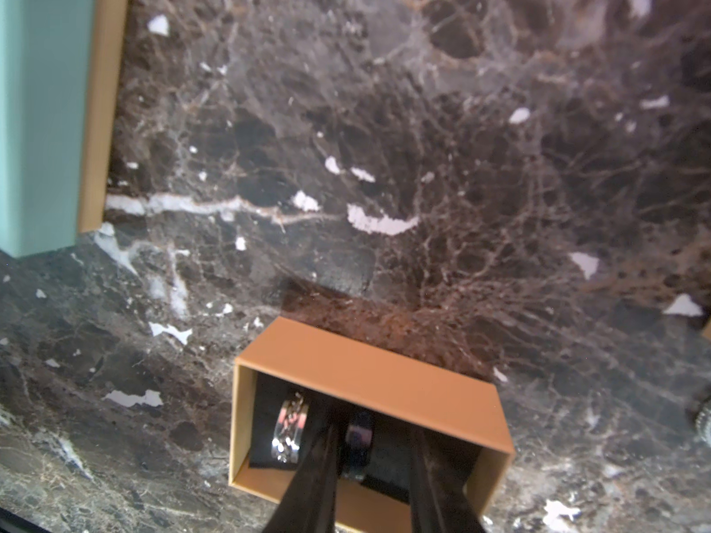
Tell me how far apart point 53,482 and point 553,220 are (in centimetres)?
27.7

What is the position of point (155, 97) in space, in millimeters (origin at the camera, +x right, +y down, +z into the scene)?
(-60, -47, 95)

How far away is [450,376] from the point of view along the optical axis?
0.09m

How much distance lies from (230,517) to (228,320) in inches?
4.16

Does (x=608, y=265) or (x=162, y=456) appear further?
(x=162, y=456)

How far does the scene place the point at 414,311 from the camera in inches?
3.74

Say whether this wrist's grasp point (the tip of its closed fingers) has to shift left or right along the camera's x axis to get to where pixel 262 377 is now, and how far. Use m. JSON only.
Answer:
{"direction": "left", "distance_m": 0.035}

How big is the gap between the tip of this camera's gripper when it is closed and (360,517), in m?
0.02

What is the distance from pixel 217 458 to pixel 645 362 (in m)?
0.17

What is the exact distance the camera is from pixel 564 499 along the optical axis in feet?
0.34

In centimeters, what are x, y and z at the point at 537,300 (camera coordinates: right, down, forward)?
(5.3, 0.9, 8.5)

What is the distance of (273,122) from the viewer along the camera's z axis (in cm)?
8.8

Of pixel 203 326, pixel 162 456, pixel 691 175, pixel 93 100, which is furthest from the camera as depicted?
pixel 162 456

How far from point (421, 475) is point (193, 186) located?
0.10 metres

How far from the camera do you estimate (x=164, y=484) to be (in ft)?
0.51

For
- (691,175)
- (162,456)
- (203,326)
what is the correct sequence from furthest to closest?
1. (162,456)
2. (203,326)
3. (691,175)

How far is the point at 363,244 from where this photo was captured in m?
0.09

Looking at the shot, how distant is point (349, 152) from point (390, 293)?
0.136ft

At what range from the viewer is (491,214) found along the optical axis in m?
0.08

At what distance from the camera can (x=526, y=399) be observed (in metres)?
0.10

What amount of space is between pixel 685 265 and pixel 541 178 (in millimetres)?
43

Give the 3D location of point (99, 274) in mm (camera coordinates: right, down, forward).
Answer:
(-99, 3, 121)

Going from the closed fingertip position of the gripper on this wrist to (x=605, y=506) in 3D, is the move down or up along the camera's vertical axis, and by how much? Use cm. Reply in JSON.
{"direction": "down", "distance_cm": 2.6}

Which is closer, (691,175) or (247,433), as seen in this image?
(691,175)

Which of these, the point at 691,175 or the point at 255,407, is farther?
the point at 255,407

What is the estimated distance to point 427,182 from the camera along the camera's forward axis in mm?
83

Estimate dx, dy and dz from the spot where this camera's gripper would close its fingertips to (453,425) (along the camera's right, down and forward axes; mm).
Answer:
(20, -15, -19)
